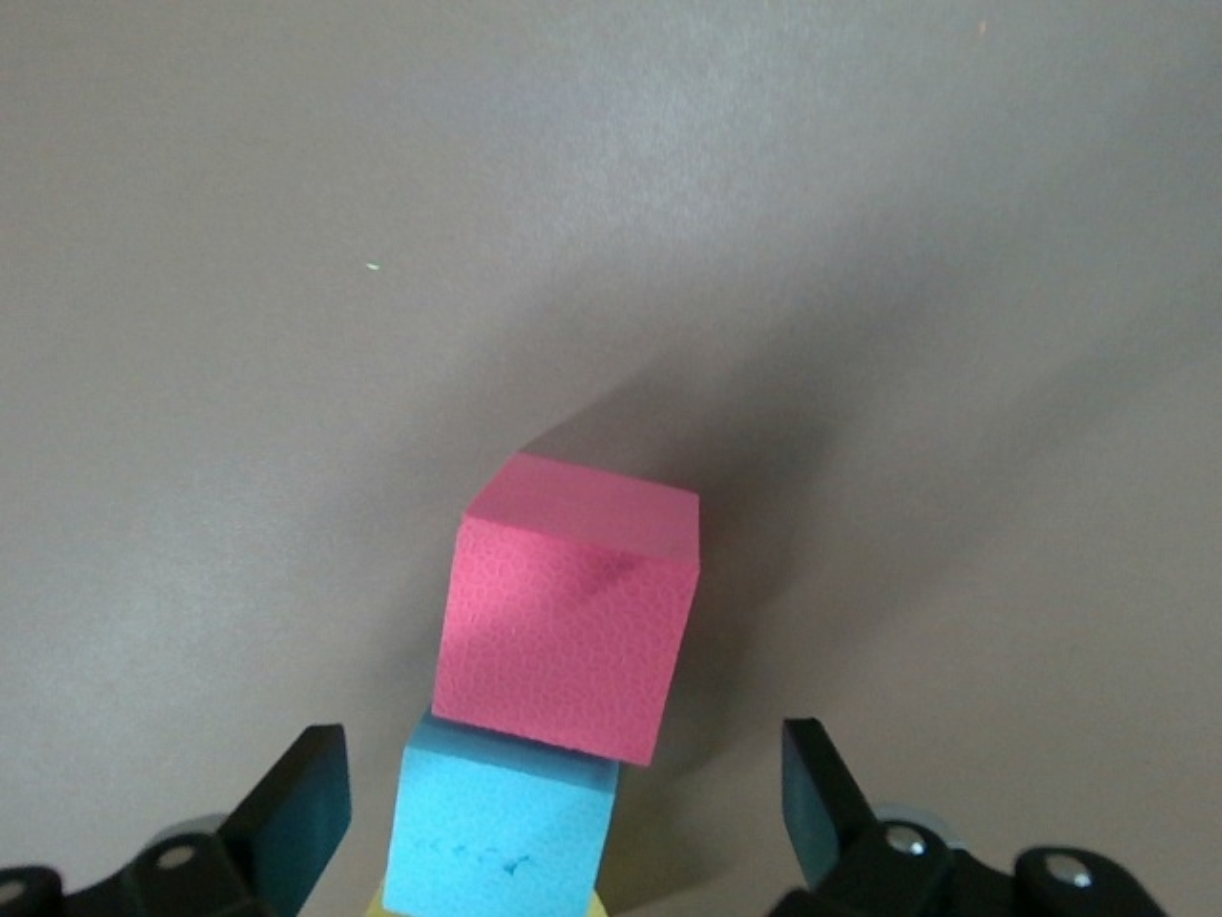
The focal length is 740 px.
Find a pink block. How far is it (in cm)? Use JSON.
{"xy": [575, 572], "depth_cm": 18.1}
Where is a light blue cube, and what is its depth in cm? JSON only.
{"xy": [503, 816], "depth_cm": 20.1}
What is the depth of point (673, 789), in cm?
26.3
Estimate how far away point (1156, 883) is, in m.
0.256
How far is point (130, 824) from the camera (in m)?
0.290
